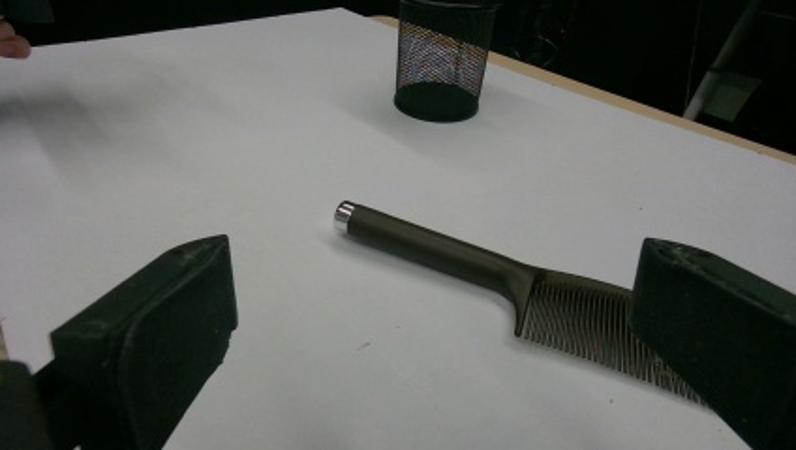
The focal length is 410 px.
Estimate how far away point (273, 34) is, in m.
0.54
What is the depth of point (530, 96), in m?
0.43
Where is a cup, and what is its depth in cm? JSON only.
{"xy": [445, 27], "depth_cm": 32.1}
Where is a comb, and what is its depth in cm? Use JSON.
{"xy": [571, 306], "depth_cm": 19.9}
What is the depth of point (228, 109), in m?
0.37
